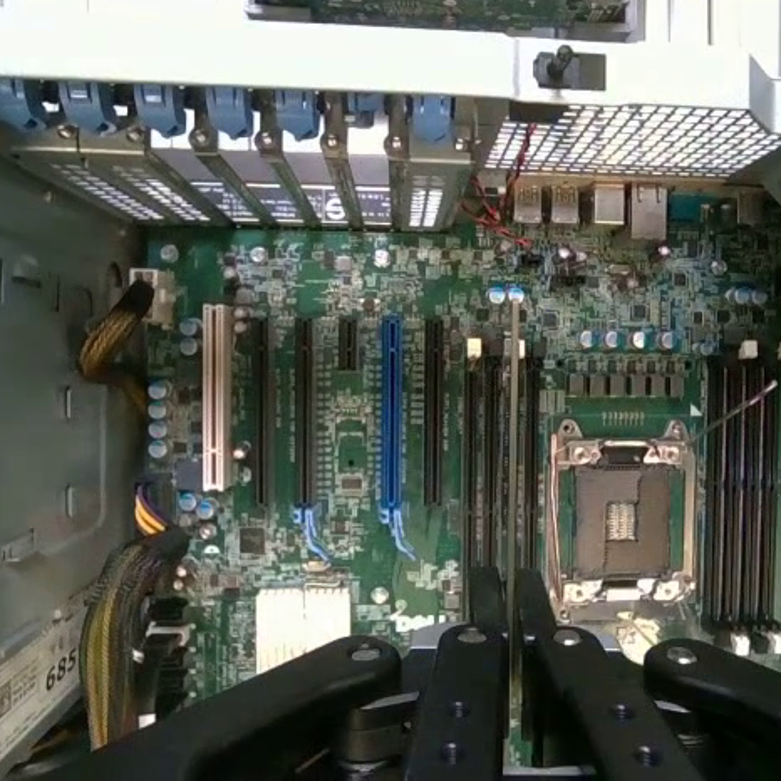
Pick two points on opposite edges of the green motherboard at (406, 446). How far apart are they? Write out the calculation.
Physical size ≈ 27.6 cm
Edge pixels: (150, 465), (709, 425)
Size in the image = √((709 − 150)² + (465 − 425)²) = 560 px
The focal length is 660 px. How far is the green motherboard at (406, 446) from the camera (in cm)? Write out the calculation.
Distance from the camera = focal length × physical size / size in the image = 660 × 27.6 / 560 = 32.5 cm
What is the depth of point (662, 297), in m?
0.33
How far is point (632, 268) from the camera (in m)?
0.33
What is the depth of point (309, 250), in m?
0.32
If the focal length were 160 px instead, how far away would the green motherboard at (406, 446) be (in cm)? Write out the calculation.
Distance from the camera = focal length × physical size / size in the image = 160 × 27.6 / 560 = 7.9 cm
